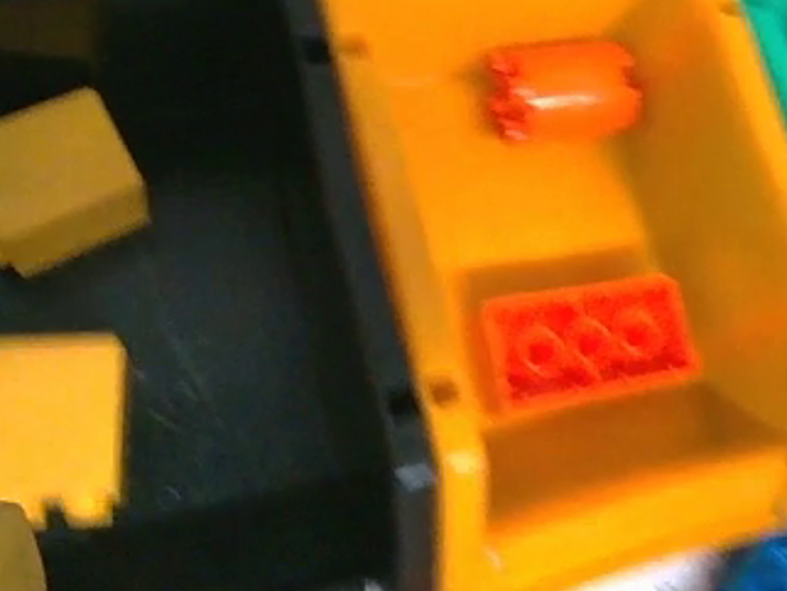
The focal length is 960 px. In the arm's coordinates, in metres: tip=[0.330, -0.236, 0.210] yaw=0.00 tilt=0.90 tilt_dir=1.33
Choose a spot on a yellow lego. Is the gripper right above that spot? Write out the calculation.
Yellow lego: pixel (47, 177)
Going straight down, the gripper lands at: (324, 580)
Error right in the picture ≈ -0.079 m
Error up in the picture ≈ 0.099 m
Picture right, in the arm's axes = (cos(yaw), sin(yaw)) = (cos(0.00), sin(0.00)) = (1.000, 0.000)
Picture up, in the arm's axes = (-sin(yaw), cos(yaw)) = (0.000, 1.000)
Move = error right * picture right + error up * picture up = -0.079 * (1.000, 0.000) + 0.099 * (0.000, 1.000) = (-0.079, 0.099) m
Target = tip + move = (0.330, -0.236) + (-0.079, 0.099) = (0.251, -0.137) m
Length of the move = sqrt((-0.079)^2 + 0.099^2) = 0.127 m
Lined up (within 0.02 m)? 0.127 >= 0.02, so no
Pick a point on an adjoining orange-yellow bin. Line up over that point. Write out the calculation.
Adjoining orange-yellow bin: pixel (695, 194)
Going straight down, the gripper lands at: (324, 580)
Error right in the picture ≈ 0.107 m
Error up in the picture ≈ 0.112 m
Picture right, in the arm's axes = (cos(yaw), sin(yaw)) = (cos(0.00), sin(0.00)) = (1.000, 0.000)
Picture up, in the arm's axes = (-sin(yaw), cos(yaw)) = (0.000, 1.000)
Move = error right * picture right + error up * picture up = 0.107 * (1.000, 0.000) + 0.112 * (0.000, 1.000) = (0.107, 0.112) m
Target = tip + move = (0.330, -0.236) + (0.107, 0.112) = (0.437, -0.124) m
Length of the move = sqrt(0.107^2 + 0.112^2) = 0.155 m
Lined up before the move (within 0.02 m)? 0.155 >= 0.02, so no
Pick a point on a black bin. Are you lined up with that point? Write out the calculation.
Black bin: pixel (266, 550)
Going straight down, the gripper lands at: (324, 580)
Error right in the picture ≈ -0.012 m
Error up in the picture ≈ 0.009 m
Picture right, in the arm's axes = (cos(yaw), sin(yaw)) = (cos(0.00), sin(0.00)) = (1.000, 0.000)
Picture up, in the arm's axes = (-sin(yaw), cos(yaw)) = (0.000, 1.000)
Move = error right * picture right + error up * picture up = -0.012 * (1.000, 0.000) + 0.009 * (0.000, 1.000) = (-0.012, 0.009) m
Target = tip + move = (0.330, -0.236) + (-0.012, 0.009) = (0.318, -0.227) m
Length of the move = sqrt((-0.012)^2 + 0.009^2) = 0.015 m
Lined up (within 0.02 m)? 0.015 < 0.02, so yes
